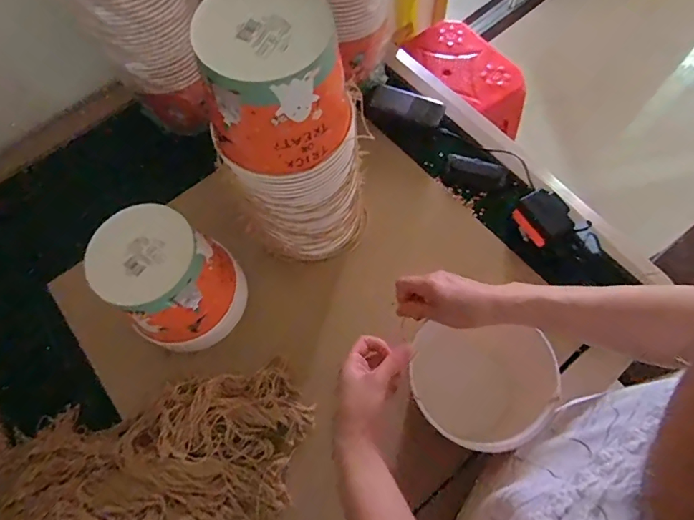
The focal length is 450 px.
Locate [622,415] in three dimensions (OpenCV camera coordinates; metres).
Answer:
(0.219, 0.122, 0.368)

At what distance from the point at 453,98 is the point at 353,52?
19.9 centimetres

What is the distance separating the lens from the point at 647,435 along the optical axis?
0.33 metres

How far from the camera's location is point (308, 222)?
588 millimetres

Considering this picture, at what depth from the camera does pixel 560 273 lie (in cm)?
66.9

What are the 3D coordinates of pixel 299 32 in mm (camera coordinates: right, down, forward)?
(-43, -207, 399)

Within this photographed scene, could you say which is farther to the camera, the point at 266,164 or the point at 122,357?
the point at 122,357

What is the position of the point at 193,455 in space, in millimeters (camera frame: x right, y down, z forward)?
(-185, 235, 556)

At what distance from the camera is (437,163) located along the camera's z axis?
0.76m

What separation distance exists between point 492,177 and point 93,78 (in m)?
0.75

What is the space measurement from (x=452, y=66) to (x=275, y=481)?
919 mm

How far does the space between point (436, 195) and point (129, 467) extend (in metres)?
0.58

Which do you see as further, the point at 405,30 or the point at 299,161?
the point at 405,30

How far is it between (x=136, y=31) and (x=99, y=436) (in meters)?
0.53

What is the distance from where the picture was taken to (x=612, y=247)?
69.8cm

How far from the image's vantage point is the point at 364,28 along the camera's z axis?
2.360 feet

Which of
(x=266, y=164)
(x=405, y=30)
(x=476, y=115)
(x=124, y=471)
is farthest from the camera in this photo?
(x=405, y=30)

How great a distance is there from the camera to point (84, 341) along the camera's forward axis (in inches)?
26.27

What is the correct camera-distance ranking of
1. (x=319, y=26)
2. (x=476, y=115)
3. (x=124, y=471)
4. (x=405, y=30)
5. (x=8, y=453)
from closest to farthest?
(x=319, y=26)
(x=124, y=471)
(x=8, y=453)
(x=476, y=115)
(x=405, y=30)

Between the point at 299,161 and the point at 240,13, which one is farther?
the point at 299,161

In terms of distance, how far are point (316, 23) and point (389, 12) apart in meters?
0.42

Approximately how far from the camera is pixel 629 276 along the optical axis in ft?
2.13

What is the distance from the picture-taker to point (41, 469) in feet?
1.89
